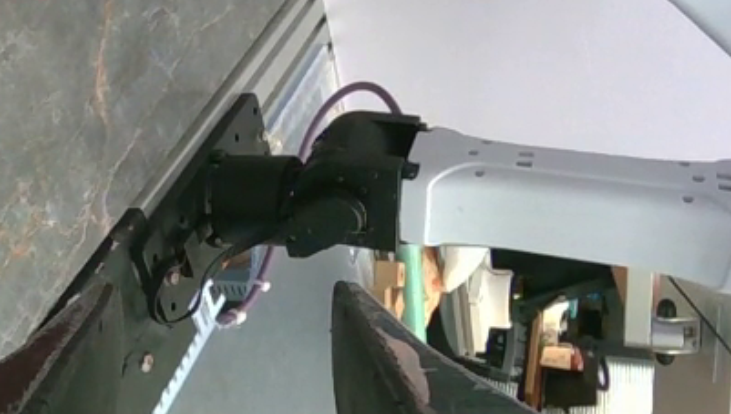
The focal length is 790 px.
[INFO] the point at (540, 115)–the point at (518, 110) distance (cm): 2.1
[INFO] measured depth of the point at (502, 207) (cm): 46.8
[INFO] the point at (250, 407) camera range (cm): 63.9
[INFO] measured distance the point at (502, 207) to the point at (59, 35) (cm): 26.3
